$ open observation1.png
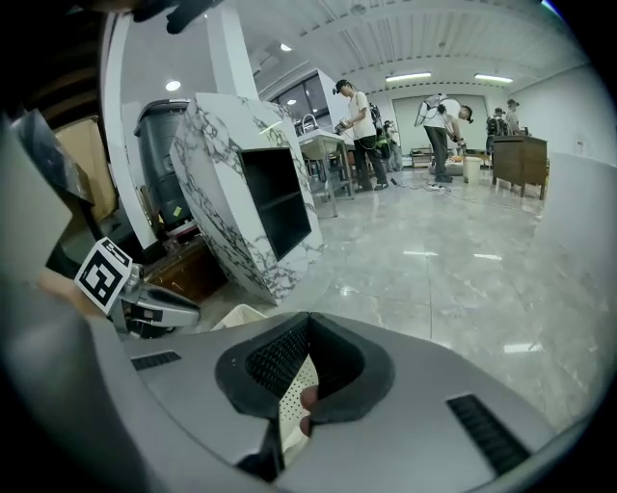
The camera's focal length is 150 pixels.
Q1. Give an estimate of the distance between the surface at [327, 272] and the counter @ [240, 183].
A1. 21.4 inches

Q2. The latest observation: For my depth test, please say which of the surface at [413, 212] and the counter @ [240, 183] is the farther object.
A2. the surface at [413, 212]

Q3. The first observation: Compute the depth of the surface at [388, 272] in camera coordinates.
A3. 23.6 inches

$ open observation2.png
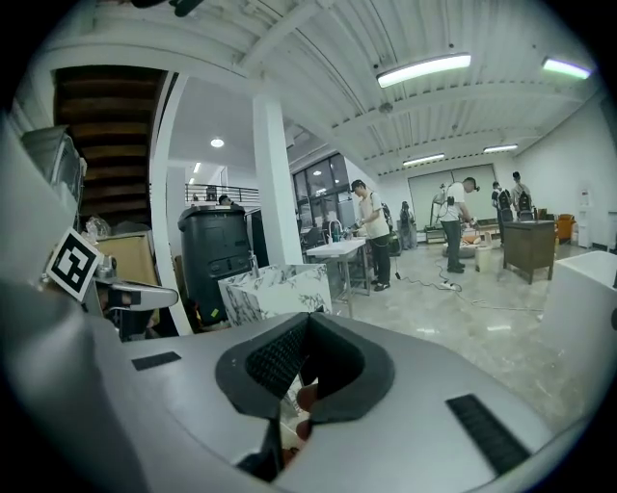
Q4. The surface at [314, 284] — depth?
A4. 28.9 inches

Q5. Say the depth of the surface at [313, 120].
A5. 78.7 inches

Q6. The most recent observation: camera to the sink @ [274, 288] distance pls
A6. 21.4 inches

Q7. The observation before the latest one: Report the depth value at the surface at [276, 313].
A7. 21.7 inches

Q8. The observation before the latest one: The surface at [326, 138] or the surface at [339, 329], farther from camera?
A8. the surface at [326, 138]

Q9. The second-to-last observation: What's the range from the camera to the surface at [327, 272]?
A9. 28.2 inches

